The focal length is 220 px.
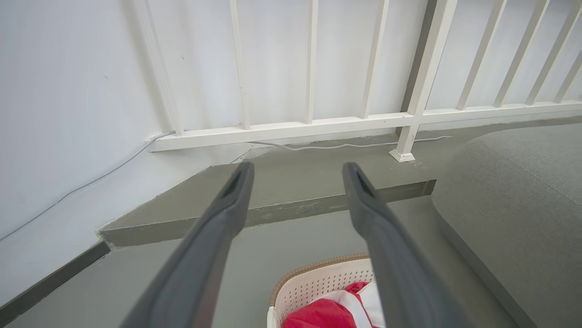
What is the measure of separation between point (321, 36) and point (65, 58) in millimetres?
713

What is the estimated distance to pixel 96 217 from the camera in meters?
0.546

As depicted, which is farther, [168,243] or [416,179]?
[416,179]

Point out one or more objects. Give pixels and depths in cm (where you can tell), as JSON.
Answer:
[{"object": "white cable", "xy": [345, 146]}, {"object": "white railing", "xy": [318, 123], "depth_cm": 69.2}]

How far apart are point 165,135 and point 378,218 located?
2.206 ft

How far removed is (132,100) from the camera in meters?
0.533

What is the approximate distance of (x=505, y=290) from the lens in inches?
16.41

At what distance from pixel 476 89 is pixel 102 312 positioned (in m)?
1.414

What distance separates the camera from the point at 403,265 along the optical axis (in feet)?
0.192

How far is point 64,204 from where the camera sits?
1.557 ft

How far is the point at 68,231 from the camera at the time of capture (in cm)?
49.8

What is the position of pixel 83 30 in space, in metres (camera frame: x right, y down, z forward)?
(-0.411, -0.248, 0.413)

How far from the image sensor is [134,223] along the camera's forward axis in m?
0.588

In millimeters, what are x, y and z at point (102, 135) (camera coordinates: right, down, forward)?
(-439, -47, 498)

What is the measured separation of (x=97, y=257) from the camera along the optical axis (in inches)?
22.52

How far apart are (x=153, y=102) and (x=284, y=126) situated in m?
0.363

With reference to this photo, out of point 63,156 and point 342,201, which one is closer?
point 63,156
